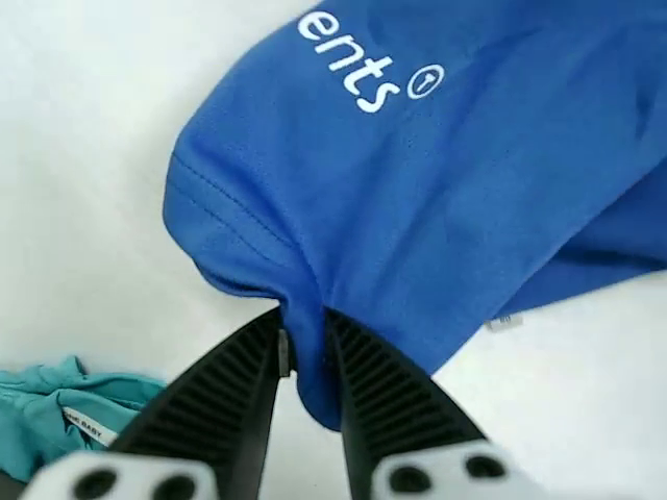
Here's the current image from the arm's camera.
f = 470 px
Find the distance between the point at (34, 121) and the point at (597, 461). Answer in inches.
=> It comes to 11.5 inches.
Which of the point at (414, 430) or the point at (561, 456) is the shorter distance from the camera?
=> Looks like the point at (414, 430).
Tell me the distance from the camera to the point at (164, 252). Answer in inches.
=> It's roughly 8.4 inches from the lens.
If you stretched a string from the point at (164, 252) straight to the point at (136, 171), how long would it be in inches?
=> roughly 1.5 inches
